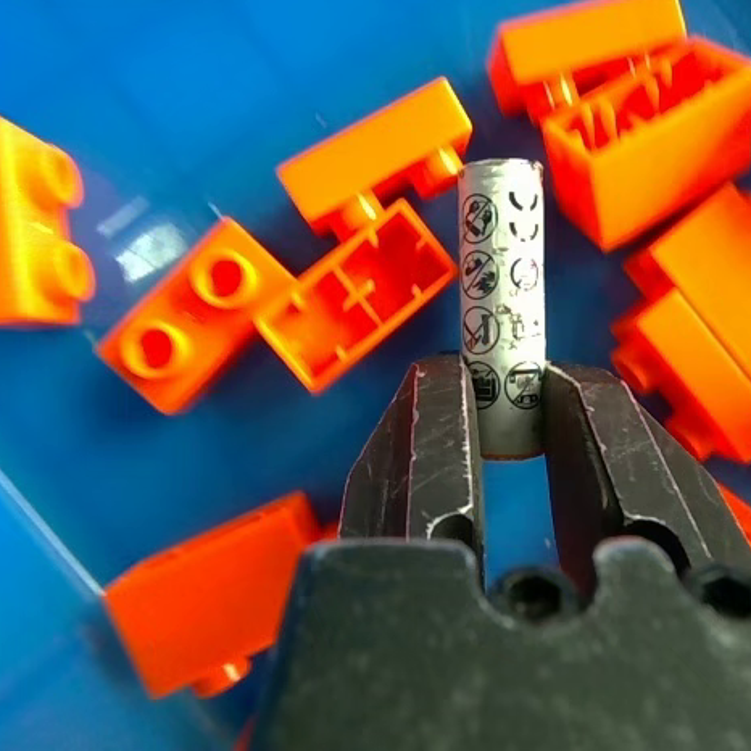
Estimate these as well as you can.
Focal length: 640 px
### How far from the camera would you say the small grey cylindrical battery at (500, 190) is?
10.2 centimetres

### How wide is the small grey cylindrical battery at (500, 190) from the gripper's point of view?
1.4 centimetres

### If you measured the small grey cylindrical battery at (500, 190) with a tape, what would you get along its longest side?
4.8 centimetres

